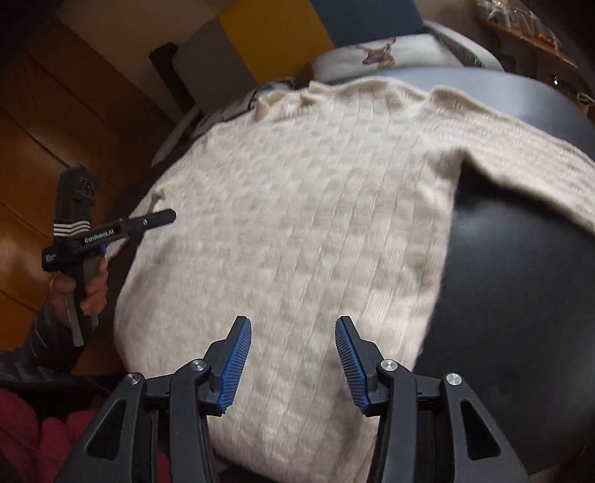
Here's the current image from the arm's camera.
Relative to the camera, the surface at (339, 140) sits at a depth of 20.4 centimeters.
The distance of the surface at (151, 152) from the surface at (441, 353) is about 171.4 centimeters.
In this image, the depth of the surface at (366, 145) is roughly 18.4 centimeters.
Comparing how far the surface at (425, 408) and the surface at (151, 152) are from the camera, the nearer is the surface at (425, 408).
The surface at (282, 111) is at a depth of 29.7 centimeters.
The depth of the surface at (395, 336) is 11.3 centimeters.
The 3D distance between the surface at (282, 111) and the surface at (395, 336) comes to 33.2 centimeters.
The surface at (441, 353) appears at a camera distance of 10.2 centimeters.
